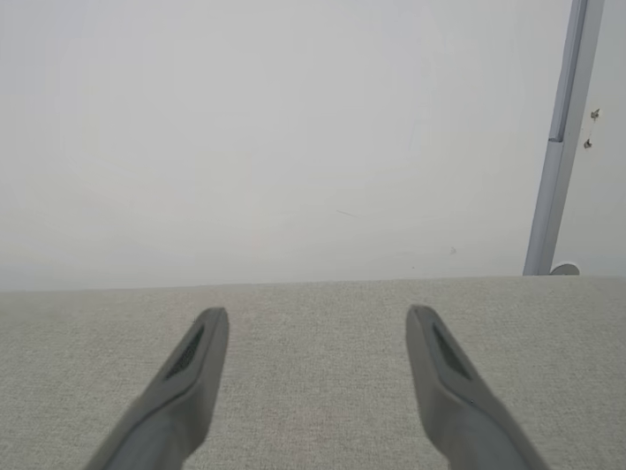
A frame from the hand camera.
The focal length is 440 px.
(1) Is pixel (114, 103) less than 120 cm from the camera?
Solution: yes
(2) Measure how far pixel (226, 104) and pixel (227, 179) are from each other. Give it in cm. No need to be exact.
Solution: 9 cm
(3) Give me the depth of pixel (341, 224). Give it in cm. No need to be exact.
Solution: 57 cm
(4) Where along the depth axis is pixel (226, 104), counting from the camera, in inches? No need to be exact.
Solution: 20 in
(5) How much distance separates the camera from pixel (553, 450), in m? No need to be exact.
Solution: 0.25 m
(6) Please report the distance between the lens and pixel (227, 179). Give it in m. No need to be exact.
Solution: 0.55 m
